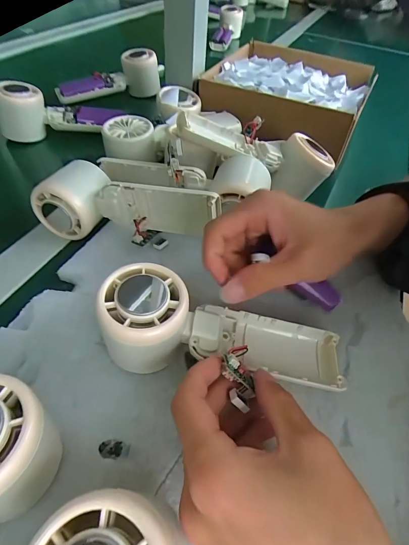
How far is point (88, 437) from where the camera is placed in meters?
0.20

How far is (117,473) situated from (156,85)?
0.55m

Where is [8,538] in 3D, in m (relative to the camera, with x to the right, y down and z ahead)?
(-0.097, 0.131, 0.160)

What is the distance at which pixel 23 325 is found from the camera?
235 mm

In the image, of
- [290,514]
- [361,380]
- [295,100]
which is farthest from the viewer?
[295,100]

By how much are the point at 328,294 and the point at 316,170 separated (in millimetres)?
149

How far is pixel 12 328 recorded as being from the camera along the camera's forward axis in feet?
0.77

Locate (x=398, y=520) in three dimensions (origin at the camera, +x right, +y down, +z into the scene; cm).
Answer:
(10.6, 13.6, 17.8)

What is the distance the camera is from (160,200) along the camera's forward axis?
0.29 metres

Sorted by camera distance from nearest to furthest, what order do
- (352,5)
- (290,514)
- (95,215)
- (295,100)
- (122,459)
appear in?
(290,514) → (122,459) → (95,215) → (295,100) → (352,5)

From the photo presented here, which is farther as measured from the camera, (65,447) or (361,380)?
(361,380)

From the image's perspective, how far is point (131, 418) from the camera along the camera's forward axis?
204 mm

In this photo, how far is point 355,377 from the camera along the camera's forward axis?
8.98 inches

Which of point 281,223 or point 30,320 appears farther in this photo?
point 30,320

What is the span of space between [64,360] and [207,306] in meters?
0.10

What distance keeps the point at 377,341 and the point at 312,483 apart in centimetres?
15.2

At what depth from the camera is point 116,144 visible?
33.4cm

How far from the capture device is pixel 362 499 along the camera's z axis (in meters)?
0.13

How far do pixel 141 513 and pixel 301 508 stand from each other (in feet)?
0.20

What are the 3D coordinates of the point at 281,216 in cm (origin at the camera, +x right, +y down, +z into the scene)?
(4.9, -3.6, 20.7)

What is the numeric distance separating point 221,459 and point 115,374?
0.361ft

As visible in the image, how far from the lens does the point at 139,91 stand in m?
0.53
